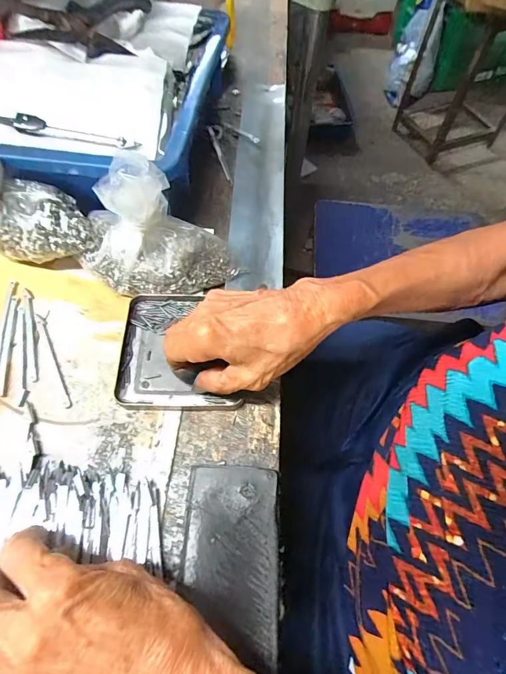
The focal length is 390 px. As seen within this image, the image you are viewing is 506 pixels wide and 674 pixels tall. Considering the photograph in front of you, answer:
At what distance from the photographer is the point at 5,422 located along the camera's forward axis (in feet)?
0.920

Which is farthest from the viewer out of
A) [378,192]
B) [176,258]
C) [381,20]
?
[381,20]

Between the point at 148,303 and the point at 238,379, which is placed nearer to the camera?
the point at 238,379

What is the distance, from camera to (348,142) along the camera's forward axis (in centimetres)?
151.2

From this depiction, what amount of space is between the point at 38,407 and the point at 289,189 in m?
1.260

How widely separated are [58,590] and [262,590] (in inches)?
4.51

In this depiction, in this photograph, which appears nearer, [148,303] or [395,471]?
[395,471]

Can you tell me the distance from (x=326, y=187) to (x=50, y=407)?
1.324m

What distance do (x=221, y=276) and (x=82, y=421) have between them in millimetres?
160

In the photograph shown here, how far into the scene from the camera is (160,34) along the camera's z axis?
39.1 cm

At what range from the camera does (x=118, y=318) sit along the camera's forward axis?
0.327 meters

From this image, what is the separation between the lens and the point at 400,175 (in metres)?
1.424

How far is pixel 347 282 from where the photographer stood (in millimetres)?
258

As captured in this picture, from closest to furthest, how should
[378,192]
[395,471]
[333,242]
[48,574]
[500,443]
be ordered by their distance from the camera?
[48,574]
[500,443]
[395,471]
[333,242]
[378,192]

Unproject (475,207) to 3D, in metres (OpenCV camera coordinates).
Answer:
(0.770, -0.451, 1.340)

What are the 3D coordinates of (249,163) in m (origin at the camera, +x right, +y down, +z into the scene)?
(-0.004, -0.193, 0.428)

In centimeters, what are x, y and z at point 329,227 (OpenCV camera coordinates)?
(21.6, -30.7, 108.5)

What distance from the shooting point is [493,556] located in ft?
0.678

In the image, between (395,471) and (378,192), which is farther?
(378,192)

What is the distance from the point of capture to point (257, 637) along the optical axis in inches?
8.34

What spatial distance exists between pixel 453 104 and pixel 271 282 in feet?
6.262

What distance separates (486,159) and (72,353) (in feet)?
5.534

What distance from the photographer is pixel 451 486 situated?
0.739ft
